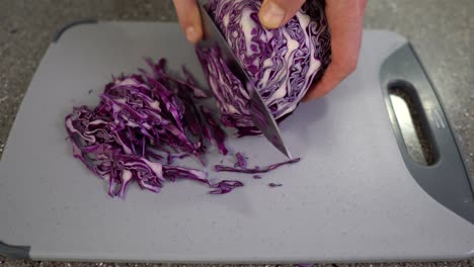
Operator: Would a 70 millimetres slot accommodate the shredded red cabbage at x=144, y=132 widthwise? Answer in JSON.
Robot: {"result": false}
Operator: Determine the physical width of the cutting board handle hole. Measure in mm. No need to be exact. Answer in JSON.
Robot: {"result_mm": 27}
Operator: how long is the thing, the cabbage piece at x=254, y=168
Measure in mm. No need to be exact. Answer in JSON.
Robot: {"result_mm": 73}
Operator: Quick one: depth of the cabbage piece at x=254, y=168, in mm? No need to be exact. Answer in JSON.
Robot: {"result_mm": 579}
Operator: Give me the range from the camera to the shredded red cabbage at x=144, y=132. Measure in mm. No need to be exact. Answer in JSON.
Robot: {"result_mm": 581}
